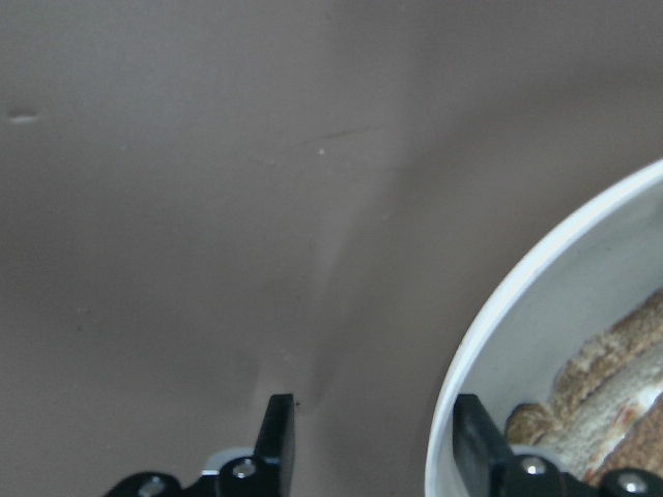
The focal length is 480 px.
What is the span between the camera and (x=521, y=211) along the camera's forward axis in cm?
14.5

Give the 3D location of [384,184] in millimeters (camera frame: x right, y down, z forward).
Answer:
(14, -18, 136)

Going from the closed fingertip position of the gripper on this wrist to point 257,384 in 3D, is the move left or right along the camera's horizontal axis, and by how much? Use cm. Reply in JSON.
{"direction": "left", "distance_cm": 3.7}

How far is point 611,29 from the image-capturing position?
128mm

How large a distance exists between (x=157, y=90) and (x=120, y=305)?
63mm

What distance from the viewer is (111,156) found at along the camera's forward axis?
0.12 m

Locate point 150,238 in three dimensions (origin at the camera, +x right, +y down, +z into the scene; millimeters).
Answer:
(-52, -3, 134)

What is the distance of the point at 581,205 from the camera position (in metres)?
0.15

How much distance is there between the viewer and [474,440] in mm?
130

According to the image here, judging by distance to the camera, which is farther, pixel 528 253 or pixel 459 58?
pixel 528 253

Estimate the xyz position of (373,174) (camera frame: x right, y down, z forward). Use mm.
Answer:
(11, -21, 135)

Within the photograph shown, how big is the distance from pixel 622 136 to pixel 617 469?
0.298 ft

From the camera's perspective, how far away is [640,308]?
144mm

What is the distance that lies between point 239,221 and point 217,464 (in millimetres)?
85

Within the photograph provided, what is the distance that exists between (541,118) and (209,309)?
111mm

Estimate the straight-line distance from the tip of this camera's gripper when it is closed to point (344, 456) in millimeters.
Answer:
22

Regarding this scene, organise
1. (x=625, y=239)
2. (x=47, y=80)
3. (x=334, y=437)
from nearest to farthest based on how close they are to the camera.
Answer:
(x=47, y=80) < (x=625, y=239) < (x=334, y=437)

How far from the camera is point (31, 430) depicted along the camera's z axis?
0.497 feet

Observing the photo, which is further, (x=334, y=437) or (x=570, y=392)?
(x=334, y=437)

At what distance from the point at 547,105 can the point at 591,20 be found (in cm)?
2.3

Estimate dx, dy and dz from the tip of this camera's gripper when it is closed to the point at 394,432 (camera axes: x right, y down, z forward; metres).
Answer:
(0.009, 0.007, 0.010)

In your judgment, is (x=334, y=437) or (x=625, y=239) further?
(x=334, y=437)

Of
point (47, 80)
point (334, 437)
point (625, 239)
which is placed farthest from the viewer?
point (334, 437)

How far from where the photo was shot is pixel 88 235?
131 mm

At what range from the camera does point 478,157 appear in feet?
0.45

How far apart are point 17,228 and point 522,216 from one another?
0.469 ft
